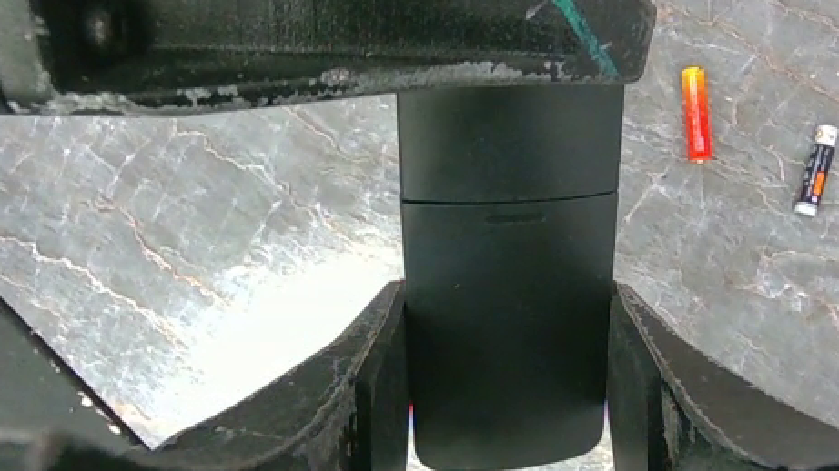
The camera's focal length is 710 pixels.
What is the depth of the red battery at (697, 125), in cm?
32.8
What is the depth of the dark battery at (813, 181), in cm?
32.4
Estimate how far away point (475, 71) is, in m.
0.099
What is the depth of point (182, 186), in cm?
33.9
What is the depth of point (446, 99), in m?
0.114
